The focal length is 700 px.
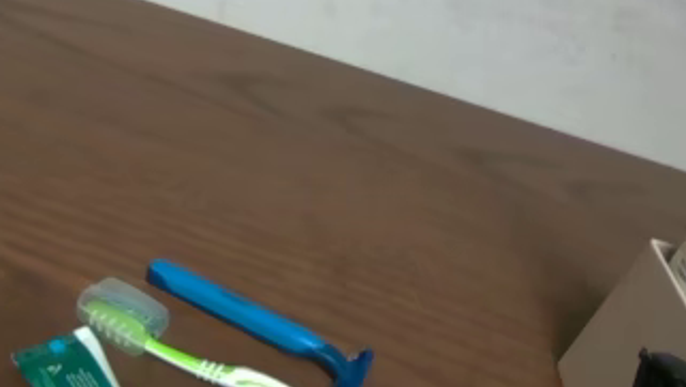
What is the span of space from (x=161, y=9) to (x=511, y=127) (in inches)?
12.73

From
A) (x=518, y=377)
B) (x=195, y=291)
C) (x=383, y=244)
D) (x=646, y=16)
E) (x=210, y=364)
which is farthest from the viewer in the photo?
(x=646, y=16)

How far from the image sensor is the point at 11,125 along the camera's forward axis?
1.270 ft

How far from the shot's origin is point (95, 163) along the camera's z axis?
1.271 feet

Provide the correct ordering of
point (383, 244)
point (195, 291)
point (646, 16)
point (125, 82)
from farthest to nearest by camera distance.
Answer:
point (646, 16) > point (125, 82) > point (383, 244) > point (195, 291)

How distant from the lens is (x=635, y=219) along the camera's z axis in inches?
22.15

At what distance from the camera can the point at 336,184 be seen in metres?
0.455

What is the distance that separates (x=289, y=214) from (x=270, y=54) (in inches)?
8.53

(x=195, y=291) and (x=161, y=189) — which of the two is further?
(x=161, y=189)

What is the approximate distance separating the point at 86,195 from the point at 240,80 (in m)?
0.194

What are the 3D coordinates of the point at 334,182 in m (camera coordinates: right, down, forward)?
(-0.007, -0.007, 0.457)

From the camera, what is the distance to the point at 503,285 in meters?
0.432

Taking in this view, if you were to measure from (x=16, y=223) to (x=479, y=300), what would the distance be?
256mm

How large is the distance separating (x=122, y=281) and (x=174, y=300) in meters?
0.026

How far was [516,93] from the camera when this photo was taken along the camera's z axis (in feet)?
2.087

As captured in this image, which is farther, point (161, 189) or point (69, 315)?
point (161, 189)

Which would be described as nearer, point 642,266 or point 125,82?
point 642,266

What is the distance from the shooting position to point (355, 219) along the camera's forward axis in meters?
0.432

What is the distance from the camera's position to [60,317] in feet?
0.973

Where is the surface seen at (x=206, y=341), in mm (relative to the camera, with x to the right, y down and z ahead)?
(-62, 66, 313)

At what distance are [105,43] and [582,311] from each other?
374 mm

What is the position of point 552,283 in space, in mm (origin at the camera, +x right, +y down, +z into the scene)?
(129, 55, 451)

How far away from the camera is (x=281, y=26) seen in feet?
1.970
